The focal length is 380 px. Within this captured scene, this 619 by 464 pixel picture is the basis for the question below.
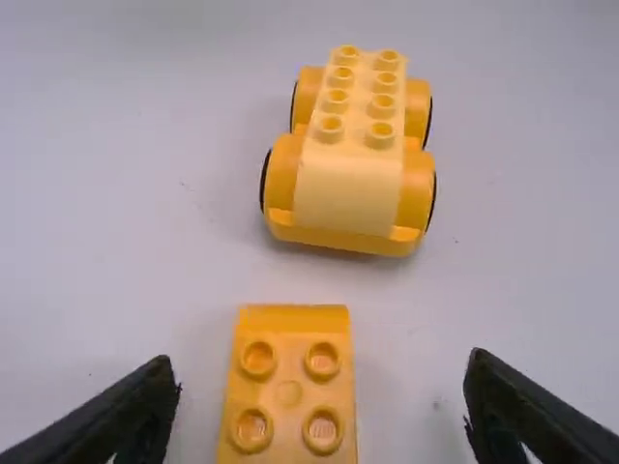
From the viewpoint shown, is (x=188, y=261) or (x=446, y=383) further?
(x=188, y=261)

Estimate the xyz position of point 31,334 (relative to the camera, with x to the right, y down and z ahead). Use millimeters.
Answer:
(-93, 32, 121)

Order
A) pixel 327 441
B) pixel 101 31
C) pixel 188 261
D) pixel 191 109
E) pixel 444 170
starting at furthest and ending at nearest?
pixel 101 31
pixel 191 109
pixel 444 170
pixel 188 261
pixel 327 441

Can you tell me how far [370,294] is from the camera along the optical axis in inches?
5.28

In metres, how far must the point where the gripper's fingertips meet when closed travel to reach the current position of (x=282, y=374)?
0.009

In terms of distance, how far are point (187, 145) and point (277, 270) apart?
0.084 m

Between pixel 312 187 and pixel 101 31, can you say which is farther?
pixel 101 31

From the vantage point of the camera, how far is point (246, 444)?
87 millimetres

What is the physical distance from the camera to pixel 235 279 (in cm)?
13.6

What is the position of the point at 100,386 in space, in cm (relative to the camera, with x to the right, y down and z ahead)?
(-6.5, 4.5, 11.2)

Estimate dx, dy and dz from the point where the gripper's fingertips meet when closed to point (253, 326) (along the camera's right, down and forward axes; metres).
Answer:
(-0.018, -0.010, 0.009)

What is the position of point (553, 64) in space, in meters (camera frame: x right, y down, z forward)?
(0.150, -0.109, 0.238)

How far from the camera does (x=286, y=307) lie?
0.365ft

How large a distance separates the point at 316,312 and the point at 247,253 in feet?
0.152

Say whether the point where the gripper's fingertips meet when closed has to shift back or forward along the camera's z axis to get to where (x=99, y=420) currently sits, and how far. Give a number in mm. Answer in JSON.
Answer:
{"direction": "back", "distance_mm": 31}

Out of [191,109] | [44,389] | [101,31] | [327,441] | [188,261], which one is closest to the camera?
[327,441]

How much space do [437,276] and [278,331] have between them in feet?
0.220

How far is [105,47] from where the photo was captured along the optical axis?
0.764 feet

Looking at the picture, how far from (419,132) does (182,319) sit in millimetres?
112

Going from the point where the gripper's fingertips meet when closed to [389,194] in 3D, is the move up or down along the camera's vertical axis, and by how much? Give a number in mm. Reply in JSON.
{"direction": "up", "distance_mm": 47}

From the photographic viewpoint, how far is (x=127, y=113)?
193 mm

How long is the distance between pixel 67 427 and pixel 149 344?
61 millimetres

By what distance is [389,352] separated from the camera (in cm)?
12.1

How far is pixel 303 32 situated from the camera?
0.252m

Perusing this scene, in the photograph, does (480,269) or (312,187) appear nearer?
(312,187)

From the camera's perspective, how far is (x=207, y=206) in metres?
0.157

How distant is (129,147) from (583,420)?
19.1 cm
